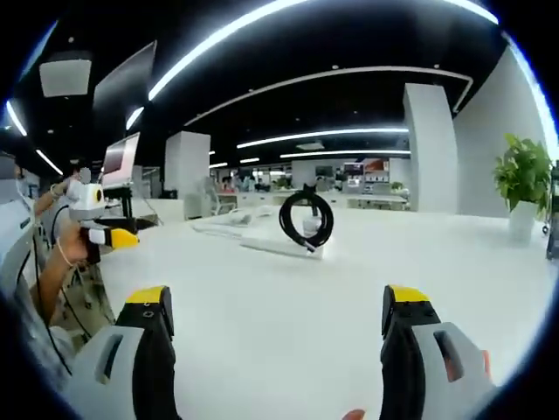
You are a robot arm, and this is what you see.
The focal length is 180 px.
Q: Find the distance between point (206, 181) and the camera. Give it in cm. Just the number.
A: 392.6
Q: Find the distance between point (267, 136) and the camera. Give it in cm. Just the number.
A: 498.4
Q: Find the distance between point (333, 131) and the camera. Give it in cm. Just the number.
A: 435.5
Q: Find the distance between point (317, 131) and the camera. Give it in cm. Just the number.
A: 455.1
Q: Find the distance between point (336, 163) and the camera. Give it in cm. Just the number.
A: 499.4
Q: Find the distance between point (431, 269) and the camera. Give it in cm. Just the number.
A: 22.0
